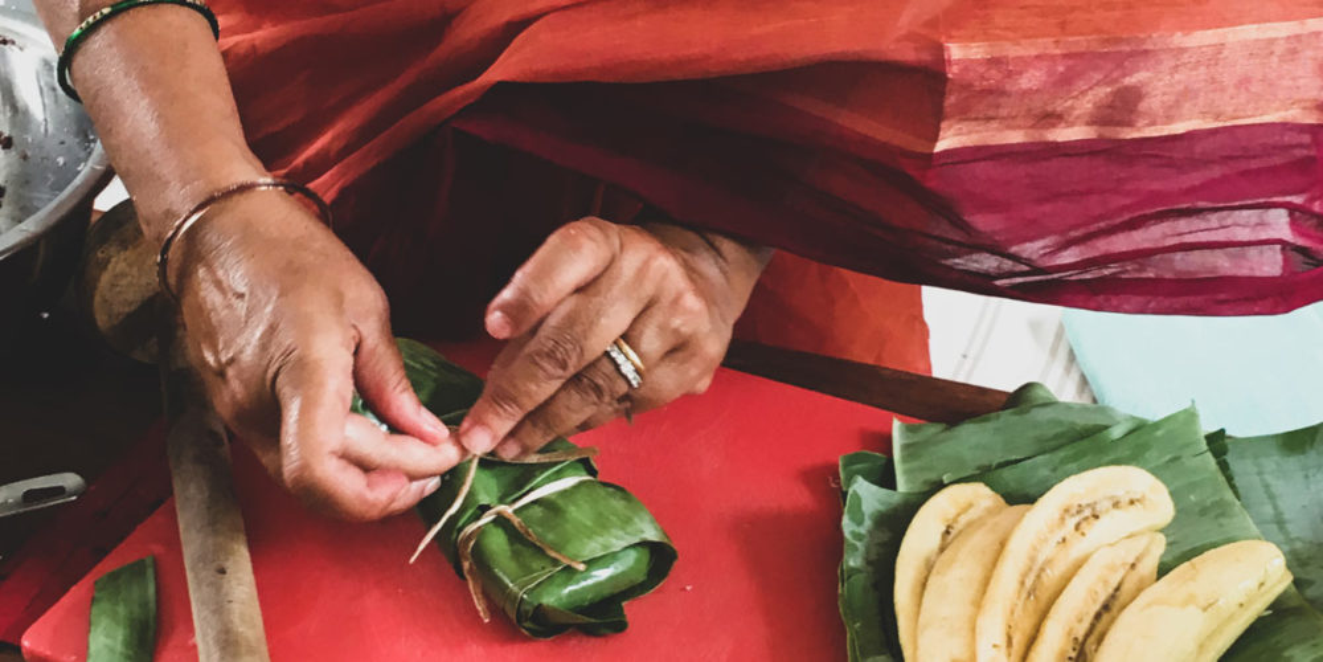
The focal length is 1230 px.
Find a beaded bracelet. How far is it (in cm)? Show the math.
Location: (218, 197)
Edge pixels: (156, 254), (302, 184)
Span in the image = sqrt((302 - 156)^2 + (254 - 184)^2) = 162 px
Actual span: about 6.7 cm
Distance = focal length * actual span / span in the image = 1230 * 6.7 / 162 = 50.9 cm
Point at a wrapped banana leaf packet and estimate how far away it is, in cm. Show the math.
Location: (547, 526)
Edge pixels: (401, 351), (626, 621)
Span in the image = sqrt((626 - 401)^2 + (621 - 351)^2) = 351 px
Actual span: about 17.2 cm
Distance = focal length * actual span / span in the image = 1230 * 17.2 / 351 = 60.3 cm
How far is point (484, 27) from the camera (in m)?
0.577
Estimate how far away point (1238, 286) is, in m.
0.609
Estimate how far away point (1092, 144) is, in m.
0.560
